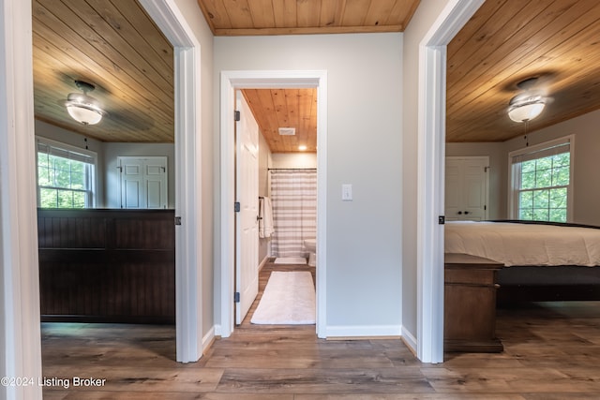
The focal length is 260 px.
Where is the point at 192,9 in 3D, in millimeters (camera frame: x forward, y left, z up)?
(1537, 636, 1128)

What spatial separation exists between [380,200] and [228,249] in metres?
1.14

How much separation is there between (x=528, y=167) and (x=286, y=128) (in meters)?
4.25

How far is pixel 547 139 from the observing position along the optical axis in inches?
159

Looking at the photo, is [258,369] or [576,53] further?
[576,53]

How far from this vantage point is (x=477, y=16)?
66.9 inches

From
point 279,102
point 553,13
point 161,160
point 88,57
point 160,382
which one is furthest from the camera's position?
point 161,160

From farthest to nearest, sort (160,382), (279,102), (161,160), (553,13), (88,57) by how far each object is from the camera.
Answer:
(161,160), (279,102), (88,57), (553,13), (160,382)

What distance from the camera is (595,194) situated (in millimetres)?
3312

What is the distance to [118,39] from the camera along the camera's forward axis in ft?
6.00

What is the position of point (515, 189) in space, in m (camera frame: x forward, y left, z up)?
(4.70, -3.90, 0.19)

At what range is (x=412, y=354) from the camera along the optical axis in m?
1.62

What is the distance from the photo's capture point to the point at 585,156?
11.3 ft

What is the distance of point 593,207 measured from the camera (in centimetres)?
332

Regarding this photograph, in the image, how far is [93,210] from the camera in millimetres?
1942

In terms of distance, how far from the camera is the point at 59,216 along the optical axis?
1945 millimetres

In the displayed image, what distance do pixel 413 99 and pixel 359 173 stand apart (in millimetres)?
577

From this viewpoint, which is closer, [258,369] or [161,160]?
[258,369]

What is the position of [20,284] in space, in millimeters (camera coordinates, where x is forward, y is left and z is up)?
(648, 700, -211)

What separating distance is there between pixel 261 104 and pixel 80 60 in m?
1.54

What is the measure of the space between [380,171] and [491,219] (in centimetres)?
440

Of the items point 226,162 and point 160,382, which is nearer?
point 160,382

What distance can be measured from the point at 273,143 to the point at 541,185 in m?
4.46
